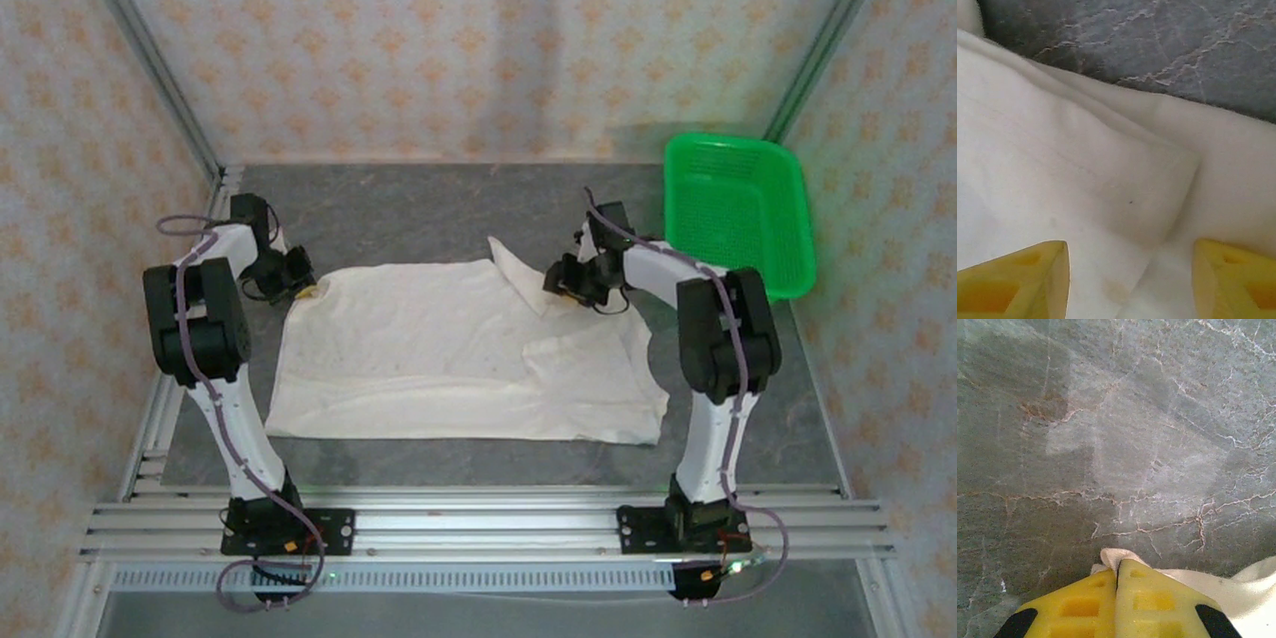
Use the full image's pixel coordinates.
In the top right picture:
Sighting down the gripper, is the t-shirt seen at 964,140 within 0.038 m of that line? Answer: No.
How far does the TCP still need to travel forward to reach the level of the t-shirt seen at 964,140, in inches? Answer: 1.9 in.
